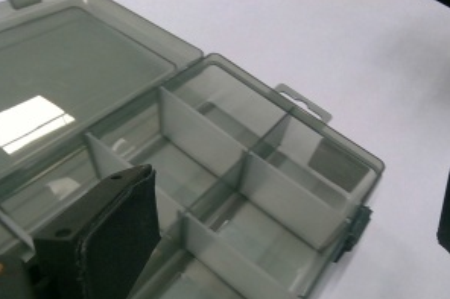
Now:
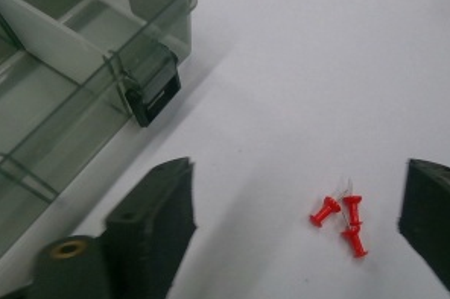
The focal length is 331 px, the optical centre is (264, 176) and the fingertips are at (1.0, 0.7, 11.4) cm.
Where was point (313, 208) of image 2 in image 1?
out of view
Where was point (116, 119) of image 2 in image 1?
[320, 259]
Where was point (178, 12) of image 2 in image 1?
[370, 189]
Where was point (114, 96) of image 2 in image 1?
[336, 247]
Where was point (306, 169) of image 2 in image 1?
out of view
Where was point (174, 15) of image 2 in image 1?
[368, 191]
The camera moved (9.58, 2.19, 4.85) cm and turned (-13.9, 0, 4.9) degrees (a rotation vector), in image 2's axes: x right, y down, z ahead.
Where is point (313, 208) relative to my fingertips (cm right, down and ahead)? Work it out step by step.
Same point in image 1: out of view, so can't triangulate
Depth ~ 15.6 cm
Right of the camera = (x - centre x) * depth / focal length = (313 - 264) * 15.6 / 331 = 2.3 cm
Down from the camera = (y - centre y) * depth / focal length = (208 - 176) * 15.6 / 331 = 1.5 cm
Offset = (right, down, depth) - fingertips = (2.3, 1.5, 15.6) - (1.0, 0.7, 11.4) = (1.3, 0.8, 4.2) cm
Between the fingers? no
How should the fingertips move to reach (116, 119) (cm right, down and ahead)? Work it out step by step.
Same point in image 1: (320, 259)
Lens distortion: small
Corrected for the turn = (320, 259) rotated by (13.9, 0, -4.9) degrees = (322, 172)
Disparity in x = 322 - 116 = 206 px
Pixels from centre = 322 - 264 = 58 px
Depth = (focal length * move right - pixels from centre * move ahead) / disparity = (331 * 9.58 - 58 * 4.85) / 206 = (3170.98 - 281.3) / 206 = 2889.68 / 206 = 14.0 cm
Right of the camera = (x - centre x) * depth / focal length = (116 - 264) * 14.0 / 331 = -6.3 cm
Down from the camera = (y - centre y) * depth / focal length = (119 - 176) * 14.0 / 331 = -2.4 cm
Offset = (right, down, depth) - fingertips = (-6.3, -2.4, 14.0) - (1.0, 0.7, 11.4) = (-7.3, -3.1, 2.6) cm
Between the fingers? no
